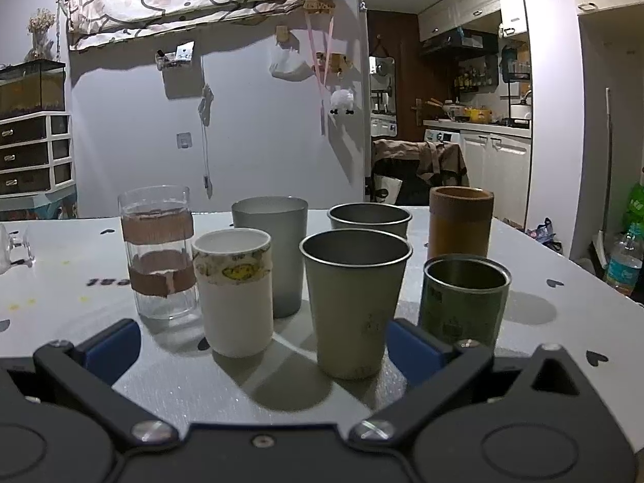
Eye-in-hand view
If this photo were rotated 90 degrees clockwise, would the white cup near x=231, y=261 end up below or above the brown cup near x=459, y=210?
above
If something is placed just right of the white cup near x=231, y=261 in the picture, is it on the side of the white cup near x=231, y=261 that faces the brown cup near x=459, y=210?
yes
